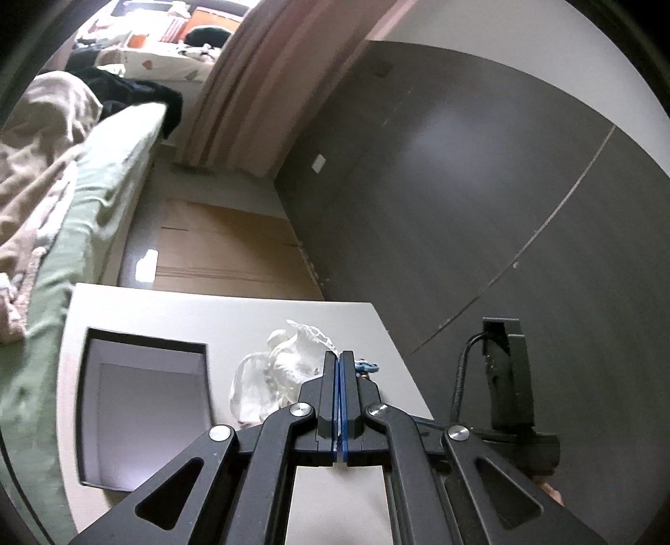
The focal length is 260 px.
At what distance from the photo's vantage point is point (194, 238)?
0.930 meters

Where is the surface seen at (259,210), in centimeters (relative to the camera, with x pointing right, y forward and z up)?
(-42.3, 131.4, 44.0)

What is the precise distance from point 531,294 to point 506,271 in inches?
3.59

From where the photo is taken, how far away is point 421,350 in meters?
0.741

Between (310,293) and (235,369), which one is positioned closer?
(235,369)

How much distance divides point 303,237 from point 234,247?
378mm

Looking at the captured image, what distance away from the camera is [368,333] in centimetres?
38.4

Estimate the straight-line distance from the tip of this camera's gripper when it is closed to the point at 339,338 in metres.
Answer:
0.221

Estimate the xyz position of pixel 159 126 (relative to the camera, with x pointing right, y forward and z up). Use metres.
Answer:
(-0.668, 0.649, 0.620)

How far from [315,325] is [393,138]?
0.857 m

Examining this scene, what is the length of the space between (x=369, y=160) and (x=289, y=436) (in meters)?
1.062

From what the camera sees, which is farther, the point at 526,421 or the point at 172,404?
the point at 172,404

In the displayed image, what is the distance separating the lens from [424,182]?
0.756m

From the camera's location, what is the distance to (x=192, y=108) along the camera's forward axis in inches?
36.25

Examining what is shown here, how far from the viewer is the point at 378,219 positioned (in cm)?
90.4

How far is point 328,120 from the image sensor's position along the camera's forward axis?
3.893ft

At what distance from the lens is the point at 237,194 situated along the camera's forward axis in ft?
4.299

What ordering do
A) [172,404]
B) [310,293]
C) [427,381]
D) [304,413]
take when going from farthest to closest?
[310,293] > [427,381] > [172,404] > [304,413]

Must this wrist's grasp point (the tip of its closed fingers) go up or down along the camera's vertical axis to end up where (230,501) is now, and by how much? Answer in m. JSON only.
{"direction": "down", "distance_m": 0.024}

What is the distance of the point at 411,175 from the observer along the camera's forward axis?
80.0 centimetres

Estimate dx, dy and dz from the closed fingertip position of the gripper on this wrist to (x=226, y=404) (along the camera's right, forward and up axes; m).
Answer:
(-0.103, 0.078, -0.071)

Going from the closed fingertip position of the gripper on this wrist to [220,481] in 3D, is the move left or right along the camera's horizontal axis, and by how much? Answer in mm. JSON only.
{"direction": "left", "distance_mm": 30}

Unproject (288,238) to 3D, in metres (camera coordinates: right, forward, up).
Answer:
(-0.246, 1.283, 0.271)

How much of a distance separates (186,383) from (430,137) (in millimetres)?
937

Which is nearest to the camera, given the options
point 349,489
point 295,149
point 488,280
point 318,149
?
point 349,489

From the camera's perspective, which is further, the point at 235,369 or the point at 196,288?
the point at 196,288

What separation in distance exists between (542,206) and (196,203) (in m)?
1.355
